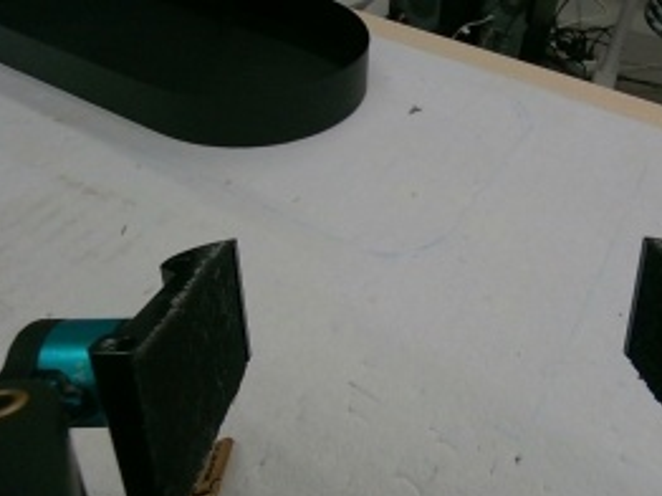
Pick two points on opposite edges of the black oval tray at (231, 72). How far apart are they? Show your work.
True size ≈ 21.3 cm
Edge pixels: (24, 73), (365, 73)
Apparent size = 365 − 24 = 341 px
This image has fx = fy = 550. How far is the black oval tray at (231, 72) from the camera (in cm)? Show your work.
Distance = focal length × true size ÷ apparent size = 550 × 21.3 ÷ 341 = 34.4 cm
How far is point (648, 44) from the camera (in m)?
1.981
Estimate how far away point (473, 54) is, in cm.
42.0
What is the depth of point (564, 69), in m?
1.769
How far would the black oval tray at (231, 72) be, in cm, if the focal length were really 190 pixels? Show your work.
Distance = focal length × true size ÷ apparent size = 190 × 21.3 ÷ 341 = 11.9 cm
